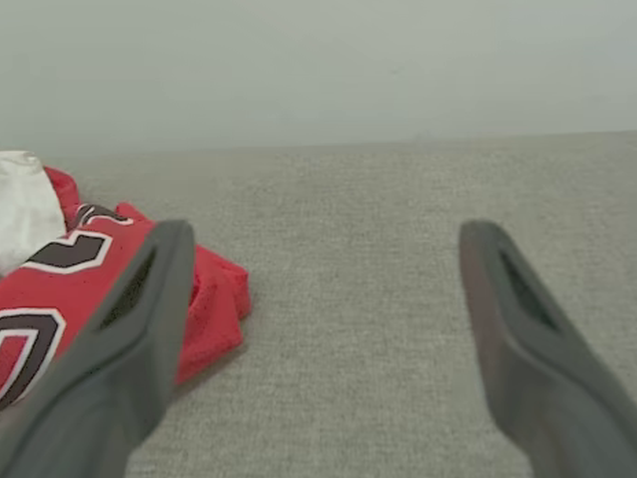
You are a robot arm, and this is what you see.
Please tell me the depth of the spot at 633,356 as seen from the camera. I need it in metres.
0.246
How much farther from the camera is the spot at 55,216 than the spot at 593,426? I need it in metres.
0.222
How far away does the spot at 19,24 sit from the point where this was shot? I need it in metres.
0.603
how far is it the spot at 452,315 to the spot at 55,216
I need it in metres.
0.176
What's the depth of the spot at 350,265 in this frame? I need it in metres.
0.303
Length of the straight line joining the spot at 109,254 and the spot at 633,356? I need it in metres.
0.195
